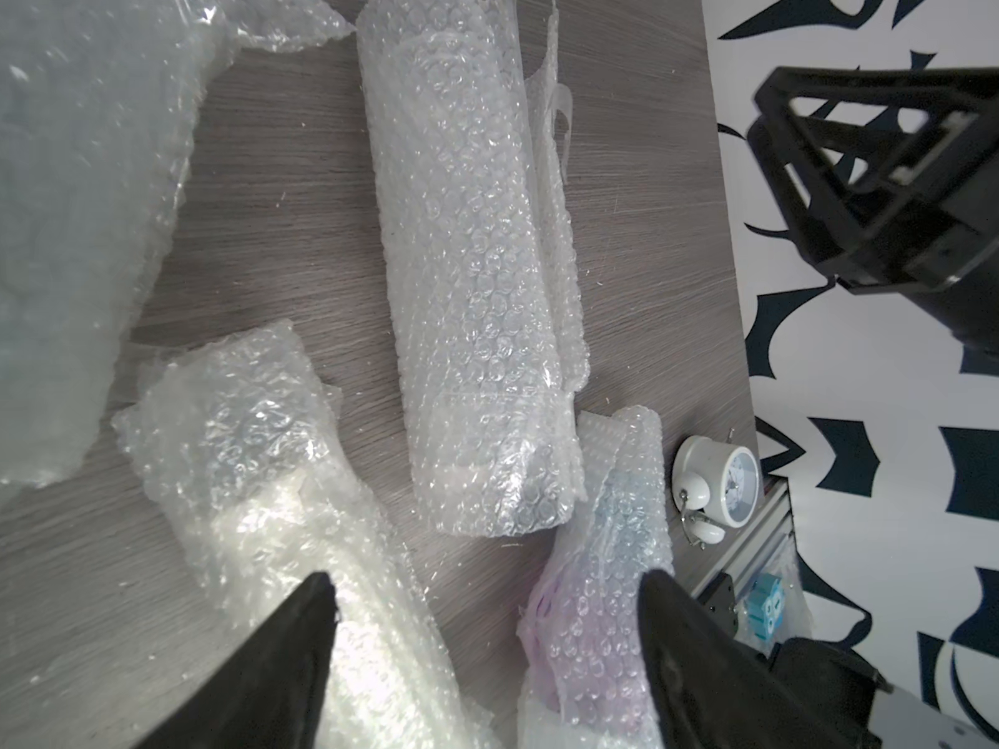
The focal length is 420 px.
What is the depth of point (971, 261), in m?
0.145
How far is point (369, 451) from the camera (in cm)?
24.2
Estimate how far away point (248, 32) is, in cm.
16.3
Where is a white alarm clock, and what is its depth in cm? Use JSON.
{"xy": [715, 469], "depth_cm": 40.0}
